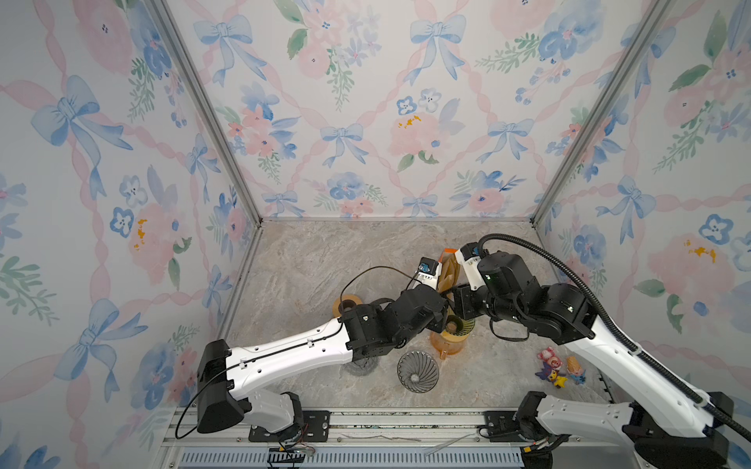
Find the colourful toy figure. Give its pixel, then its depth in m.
(550, 372), 0.821 m
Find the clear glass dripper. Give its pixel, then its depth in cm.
(419, 372), 82.3 cm
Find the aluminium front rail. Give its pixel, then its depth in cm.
(348, 438), 74.3 cm
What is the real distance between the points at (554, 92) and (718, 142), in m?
0.424
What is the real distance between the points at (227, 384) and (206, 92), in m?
0.877
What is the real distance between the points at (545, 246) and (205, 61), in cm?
134.9
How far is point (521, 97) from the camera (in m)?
0.906
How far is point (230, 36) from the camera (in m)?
0.778
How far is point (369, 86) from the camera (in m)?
0.890
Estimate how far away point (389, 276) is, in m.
1.064
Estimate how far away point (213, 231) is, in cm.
97.2
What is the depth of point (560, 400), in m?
0.626
